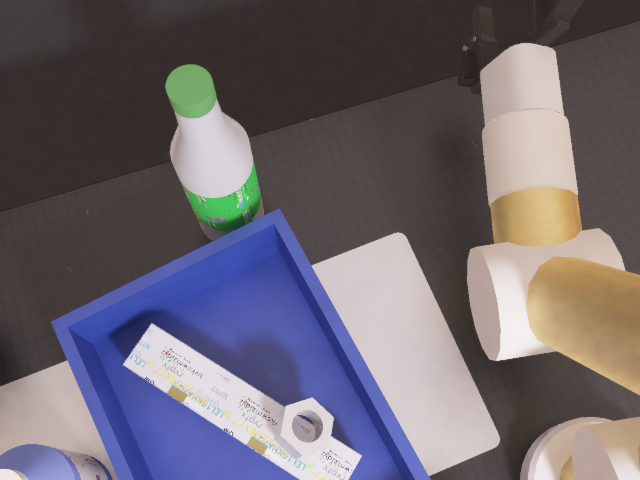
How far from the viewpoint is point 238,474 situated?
2.071ft

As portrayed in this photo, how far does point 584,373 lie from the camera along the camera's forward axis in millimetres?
659

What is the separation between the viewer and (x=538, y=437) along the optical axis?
0.64 metres

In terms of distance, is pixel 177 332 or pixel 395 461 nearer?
pixel 395 461

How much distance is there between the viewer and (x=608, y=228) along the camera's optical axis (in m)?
0.70

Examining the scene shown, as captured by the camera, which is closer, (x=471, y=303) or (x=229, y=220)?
(x=471, y=303)

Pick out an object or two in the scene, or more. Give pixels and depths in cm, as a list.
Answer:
- bottle (211, 155): 54.5 cm

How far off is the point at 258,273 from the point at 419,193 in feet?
0.55

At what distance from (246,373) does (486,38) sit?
0.35 meters

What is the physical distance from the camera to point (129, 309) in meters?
0.63

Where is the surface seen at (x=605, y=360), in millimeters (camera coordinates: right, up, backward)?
(158, -67, -426)

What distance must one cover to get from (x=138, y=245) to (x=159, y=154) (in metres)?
0.70

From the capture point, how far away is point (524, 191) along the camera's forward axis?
0.55 m

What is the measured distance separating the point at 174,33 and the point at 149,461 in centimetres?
64.0

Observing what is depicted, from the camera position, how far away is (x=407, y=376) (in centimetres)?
65.9

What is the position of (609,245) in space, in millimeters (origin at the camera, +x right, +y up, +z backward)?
(199, -4, -531)

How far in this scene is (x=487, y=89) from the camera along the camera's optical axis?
0.61 m

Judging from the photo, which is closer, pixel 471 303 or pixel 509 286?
pixel 509 286
